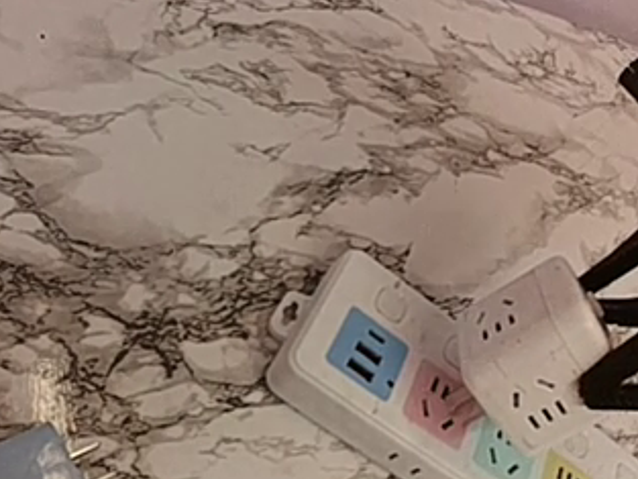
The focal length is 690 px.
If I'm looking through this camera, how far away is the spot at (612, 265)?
Depth: 28.9 cm.
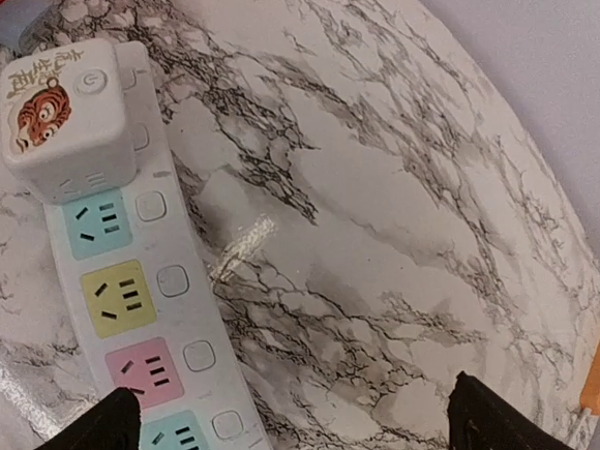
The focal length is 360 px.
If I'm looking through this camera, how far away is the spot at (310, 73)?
Depth: 27.4 cm.
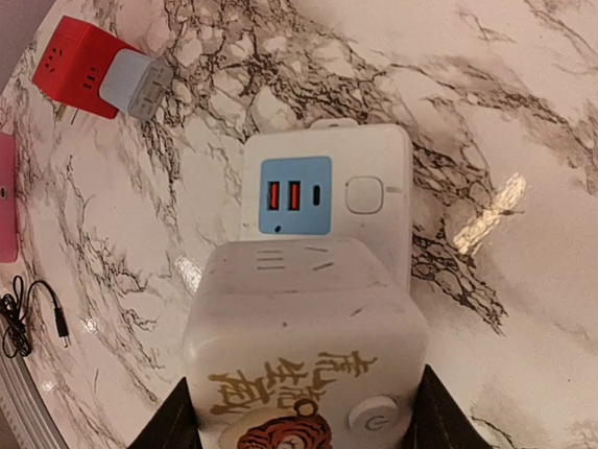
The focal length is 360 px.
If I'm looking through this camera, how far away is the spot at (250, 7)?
Depth: 20.8 cm.
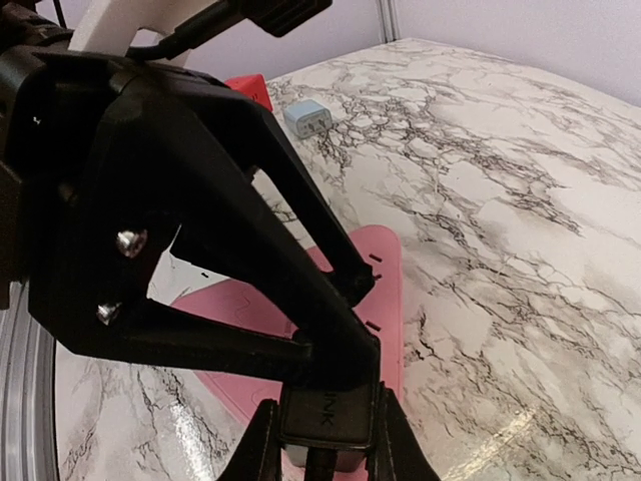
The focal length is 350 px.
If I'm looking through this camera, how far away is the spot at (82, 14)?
Depth: 42.5 cm.
